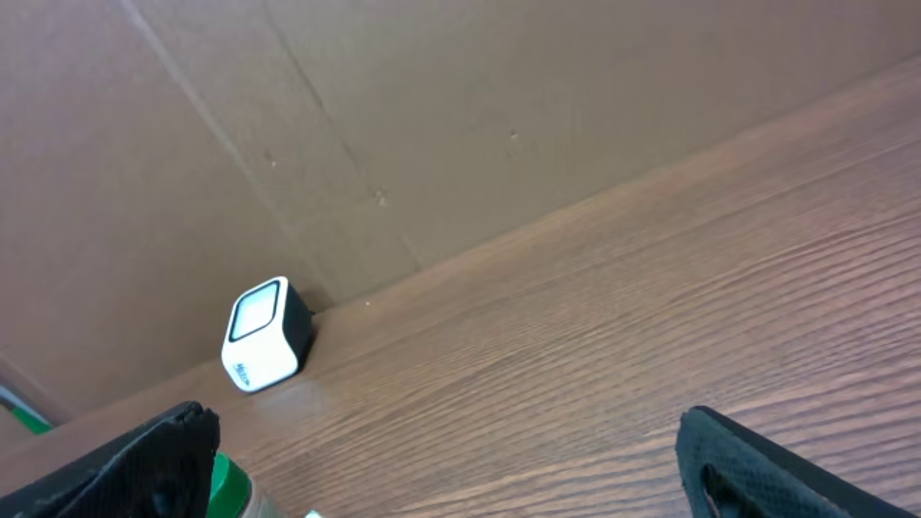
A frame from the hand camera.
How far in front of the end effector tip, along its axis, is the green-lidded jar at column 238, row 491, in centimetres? 13.9
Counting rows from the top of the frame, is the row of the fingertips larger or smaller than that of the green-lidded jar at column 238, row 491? smaller
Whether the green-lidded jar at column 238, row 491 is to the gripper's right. no
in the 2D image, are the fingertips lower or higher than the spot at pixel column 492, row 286 lower
